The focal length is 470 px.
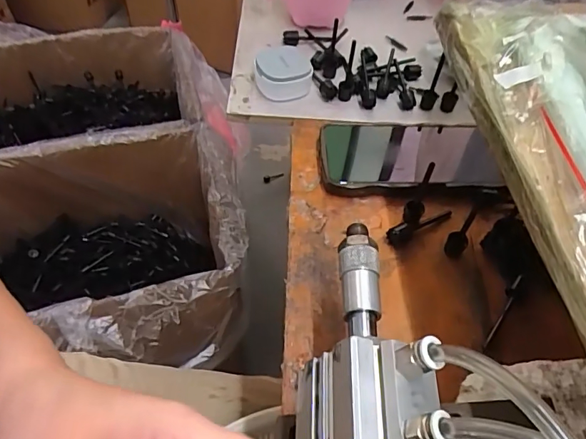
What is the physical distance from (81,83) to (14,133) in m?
0.171

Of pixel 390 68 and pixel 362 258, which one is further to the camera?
pixel 390 68

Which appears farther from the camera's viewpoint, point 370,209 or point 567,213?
point 370,209

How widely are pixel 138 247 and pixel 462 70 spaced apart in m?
0.742

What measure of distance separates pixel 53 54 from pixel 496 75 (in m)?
0.992

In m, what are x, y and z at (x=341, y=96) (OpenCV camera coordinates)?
(0.049, -0.123, 0.469)

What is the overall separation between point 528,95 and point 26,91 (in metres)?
1.074

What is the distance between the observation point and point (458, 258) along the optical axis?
35.6 cm

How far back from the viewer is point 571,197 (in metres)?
0.205

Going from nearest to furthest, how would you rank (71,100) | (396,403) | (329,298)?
(396,403) < (329,298) < (71,100)

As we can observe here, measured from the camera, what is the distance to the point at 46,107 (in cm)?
102.9

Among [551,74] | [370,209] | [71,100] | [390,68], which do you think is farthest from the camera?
[71,100]

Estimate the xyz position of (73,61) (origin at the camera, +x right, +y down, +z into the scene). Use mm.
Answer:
(-465, -336, 1012)

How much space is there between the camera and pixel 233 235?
0.678 meters

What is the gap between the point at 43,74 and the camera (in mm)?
1018

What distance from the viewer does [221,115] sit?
3.568 feet

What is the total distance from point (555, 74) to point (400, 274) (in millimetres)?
169

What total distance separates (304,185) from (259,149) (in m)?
1.044

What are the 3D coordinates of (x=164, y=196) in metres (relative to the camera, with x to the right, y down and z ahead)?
(-0.229, -0.041, 0.846)

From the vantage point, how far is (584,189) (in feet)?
0.668

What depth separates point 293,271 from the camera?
0.349m

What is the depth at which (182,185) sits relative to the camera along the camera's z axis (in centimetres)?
83.8

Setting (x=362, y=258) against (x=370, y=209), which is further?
(x=370, y=209)
